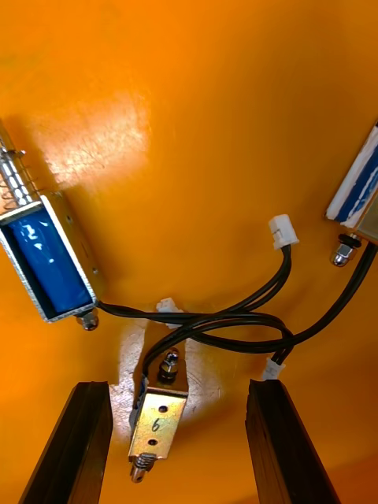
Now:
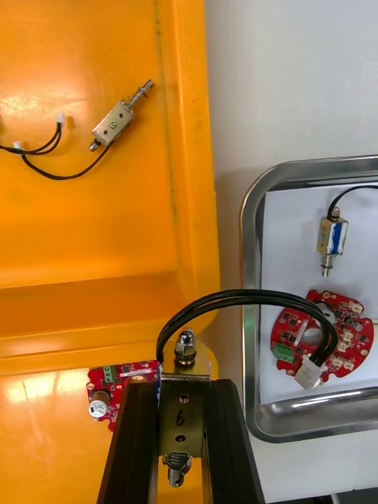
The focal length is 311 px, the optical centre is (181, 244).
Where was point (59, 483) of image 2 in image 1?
out of view
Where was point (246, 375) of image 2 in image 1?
out of view
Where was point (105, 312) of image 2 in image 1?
out of view
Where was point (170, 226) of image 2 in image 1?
out of view
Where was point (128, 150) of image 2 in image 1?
out of view
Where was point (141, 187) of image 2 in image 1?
out of view
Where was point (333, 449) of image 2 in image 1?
out of view
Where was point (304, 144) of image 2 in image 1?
out of view
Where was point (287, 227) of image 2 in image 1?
out of view
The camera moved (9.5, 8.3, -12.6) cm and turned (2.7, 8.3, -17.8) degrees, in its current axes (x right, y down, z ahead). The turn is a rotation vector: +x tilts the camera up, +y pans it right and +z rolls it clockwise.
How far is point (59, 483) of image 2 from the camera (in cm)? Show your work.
Match in image 1: out of view, so can't triangulate
Depth ≈ 32.1 cm
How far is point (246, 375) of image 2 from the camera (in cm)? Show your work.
Match in image 1: out of view, so can't triangulate
Depth ≈ 26.7 cm
